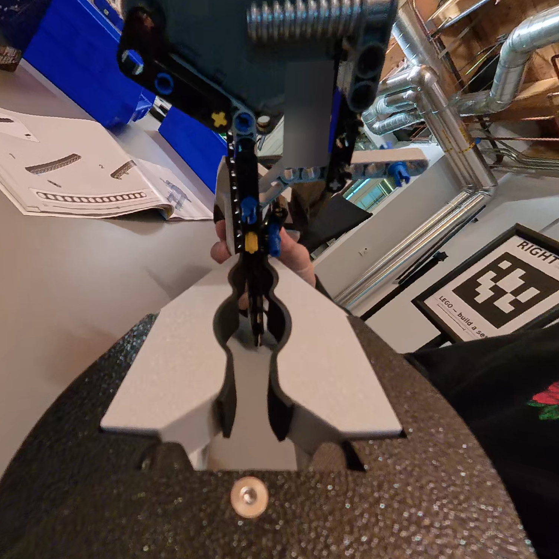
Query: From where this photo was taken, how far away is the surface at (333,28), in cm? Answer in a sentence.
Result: The depth is 8.3 centimetres.
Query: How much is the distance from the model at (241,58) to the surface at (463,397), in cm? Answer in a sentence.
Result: It's about 36.9 centimetres.
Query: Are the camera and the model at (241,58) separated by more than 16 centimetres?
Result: no
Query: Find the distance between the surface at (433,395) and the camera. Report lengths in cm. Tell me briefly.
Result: 7.5 centimetres, roughly.
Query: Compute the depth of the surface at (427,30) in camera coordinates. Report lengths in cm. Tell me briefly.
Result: Roughly 349.9 centimetres.
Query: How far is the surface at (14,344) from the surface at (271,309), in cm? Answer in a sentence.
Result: I get 12.2 centimetres.
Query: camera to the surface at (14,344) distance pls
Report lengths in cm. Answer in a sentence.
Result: It's 12.6 centimetres away.
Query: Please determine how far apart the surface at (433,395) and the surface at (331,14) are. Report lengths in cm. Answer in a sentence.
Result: I'd say 9.8 centimetres.
